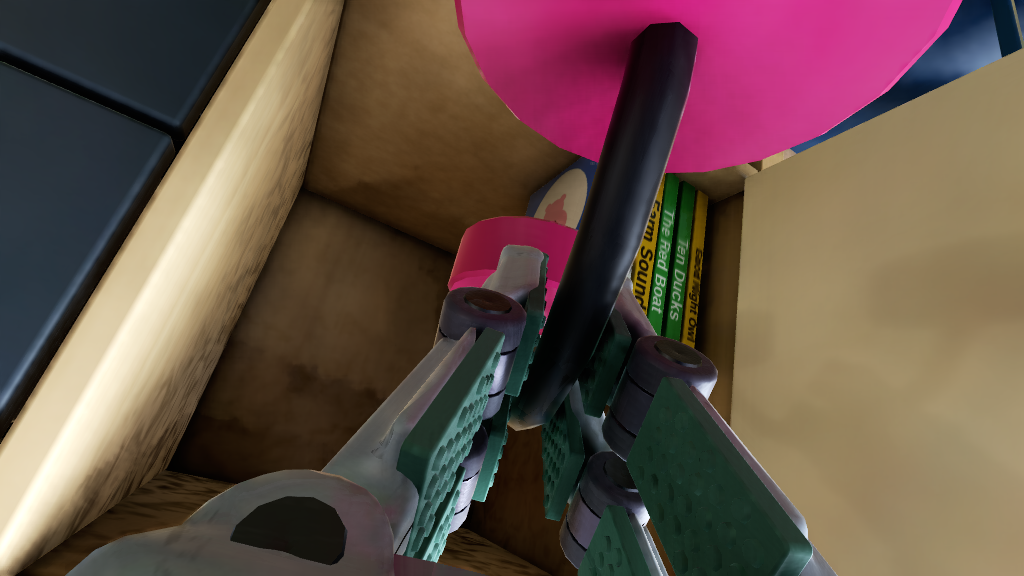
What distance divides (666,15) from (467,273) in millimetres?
142

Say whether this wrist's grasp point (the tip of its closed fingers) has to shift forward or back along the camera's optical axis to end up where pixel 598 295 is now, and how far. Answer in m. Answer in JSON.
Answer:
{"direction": "back", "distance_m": 0.040}

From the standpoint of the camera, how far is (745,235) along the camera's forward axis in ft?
1.19

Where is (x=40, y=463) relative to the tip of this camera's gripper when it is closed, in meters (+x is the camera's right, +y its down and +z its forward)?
(-0.165, 0.038, 0.028)

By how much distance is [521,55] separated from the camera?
0.09 m

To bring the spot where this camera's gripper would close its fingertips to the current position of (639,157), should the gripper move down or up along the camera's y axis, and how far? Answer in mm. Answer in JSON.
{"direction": "up", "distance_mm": 42}

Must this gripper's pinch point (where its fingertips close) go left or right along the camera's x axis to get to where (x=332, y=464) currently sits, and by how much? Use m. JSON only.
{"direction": "left", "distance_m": 0.028}

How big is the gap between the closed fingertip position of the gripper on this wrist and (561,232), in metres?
0.09

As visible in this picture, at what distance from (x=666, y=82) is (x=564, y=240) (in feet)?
0.41

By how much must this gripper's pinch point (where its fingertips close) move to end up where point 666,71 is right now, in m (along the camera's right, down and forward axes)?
(0.017, -0.055, -0.051)

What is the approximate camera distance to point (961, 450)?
8.23 inches

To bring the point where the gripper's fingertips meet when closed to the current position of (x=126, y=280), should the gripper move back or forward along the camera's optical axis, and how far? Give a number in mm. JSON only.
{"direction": "forward", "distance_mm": 50}

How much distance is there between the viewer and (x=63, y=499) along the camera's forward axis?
0.18 metres

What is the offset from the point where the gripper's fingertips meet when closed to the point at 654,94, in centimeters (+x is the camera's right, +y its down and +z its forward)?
(1.5, -5.2, -5.0)

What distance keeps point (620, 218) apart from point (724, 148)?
1.54 inches

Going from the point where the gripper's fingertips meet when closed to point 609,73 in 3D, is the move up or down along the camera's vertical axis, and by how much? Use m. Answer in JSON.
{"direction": "up", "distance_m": 0.061}

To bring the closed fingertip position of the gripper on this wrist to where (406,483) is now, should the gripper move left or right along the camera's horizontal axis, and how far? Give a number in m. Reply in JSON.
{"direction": "left", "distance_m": 0.020}

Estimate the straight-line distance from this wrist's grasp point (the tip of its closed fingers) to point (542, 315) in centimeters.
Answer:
3.8

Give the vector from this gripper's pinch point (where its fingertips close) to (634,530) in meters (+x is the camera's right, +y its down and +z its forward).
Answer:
(0.014, 0.025, -0.040)

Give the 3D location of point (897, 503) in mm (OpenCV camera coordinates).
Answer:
(182, 102, 221)
